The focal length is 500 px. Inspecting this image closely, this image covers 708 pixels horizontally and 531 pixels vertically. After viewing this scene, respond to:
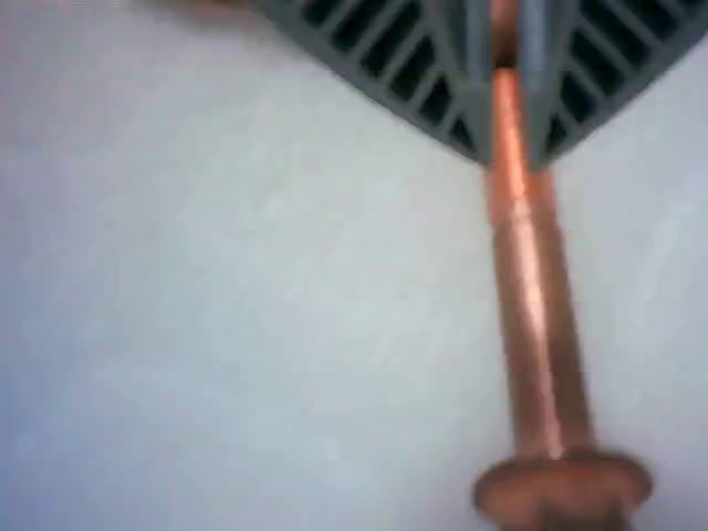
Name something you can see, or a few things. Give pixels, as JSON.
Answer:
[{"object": "bolt", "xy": [531, 311]}]

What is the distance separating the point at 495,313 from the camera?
6.54 inches
